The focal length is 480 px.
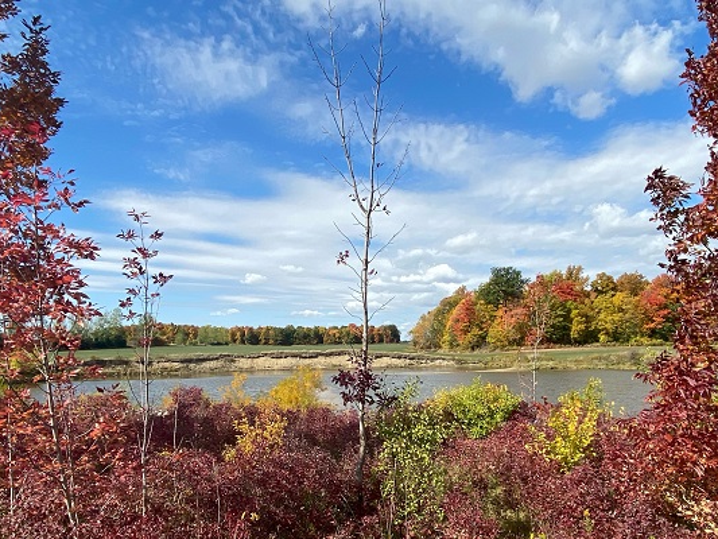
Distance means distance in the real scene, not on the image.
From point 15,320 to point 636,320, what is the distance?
4814 cm

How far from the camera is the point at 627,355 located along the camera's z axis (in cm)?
3377

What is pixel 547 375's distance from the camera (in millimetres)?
28091

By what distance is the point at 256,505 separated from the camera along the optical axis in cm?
445

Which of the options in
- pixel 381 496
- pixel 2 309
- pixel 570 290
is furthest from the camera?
pixel 570 290

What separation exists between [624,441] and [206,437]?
23.7 ft

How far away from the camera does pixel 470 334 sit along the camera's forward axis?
5736 centimetres

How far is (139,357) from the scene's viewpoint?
521cm

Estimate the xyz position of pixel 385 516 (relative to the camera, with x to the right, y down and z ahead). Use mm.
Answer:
(272, 2434, 4747)

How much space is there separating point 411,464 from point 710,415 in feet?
10.5

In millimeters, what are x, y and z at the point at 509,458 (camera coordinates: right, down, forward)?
(1860, 2324, 5853)

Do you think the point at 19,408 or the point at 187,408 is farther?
the point at 187,408

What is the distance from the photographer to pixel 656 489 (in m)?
3.52

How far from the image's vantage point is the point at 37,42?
426 cm

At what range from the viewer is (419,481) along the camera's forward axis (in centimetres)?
542

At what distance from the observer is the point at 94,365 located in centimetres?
355

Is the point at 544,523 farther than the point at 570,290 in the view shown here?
No

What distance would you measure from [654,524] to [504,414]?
247 inches

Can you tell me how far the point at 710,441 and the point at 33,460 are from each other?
4580mm

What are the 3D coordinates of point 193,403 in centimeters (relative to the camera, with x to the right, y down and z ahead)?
(-383, 311, 1139)

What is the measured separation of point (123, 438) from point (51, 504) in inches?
36.9

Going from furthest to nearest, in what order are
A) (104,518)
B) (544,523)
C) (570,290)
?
1. (570,290)
2. (544,523)
3. (104,518)

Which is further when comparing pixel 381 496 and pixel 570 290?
pixel 570 290
